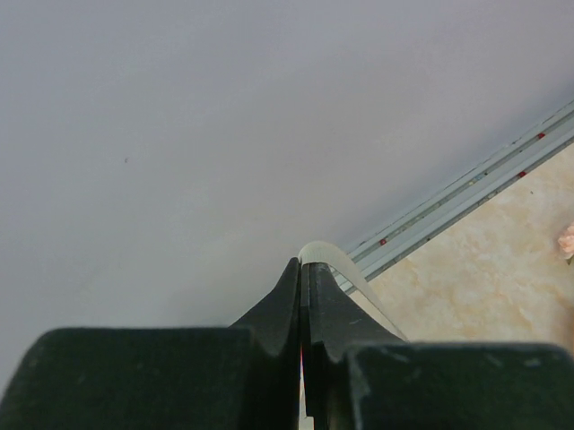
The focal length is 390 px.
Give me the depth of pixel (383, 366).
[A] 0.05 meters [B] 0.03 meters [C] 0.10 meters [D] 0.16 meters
B
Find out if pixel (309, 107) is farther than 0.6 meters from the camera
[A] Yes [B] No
B
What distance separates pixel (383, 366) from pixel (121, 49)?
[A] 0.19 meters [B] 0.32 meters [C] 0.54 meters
A
